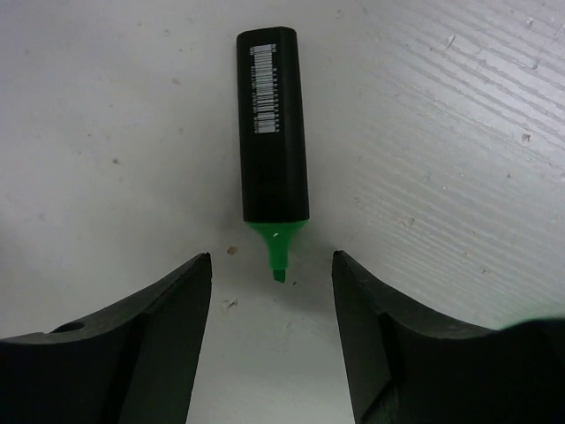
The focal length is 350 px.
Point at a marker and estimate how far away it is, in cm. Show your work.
Position in the image: (269, 96)
Edge pixels: (265, 29), (280, 281)
Size in pixels = √((280 - 265)² + (281 - 29)²) = 252 px
True size ≈ 9.9 cm
Distance = focal length × true size / size in pixels = 350 × 9.9 / 252 = 13.8 cm
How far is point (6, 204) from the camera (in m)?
0.184
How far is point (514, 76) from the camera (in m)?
0.123
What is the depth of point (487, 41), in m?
0.122
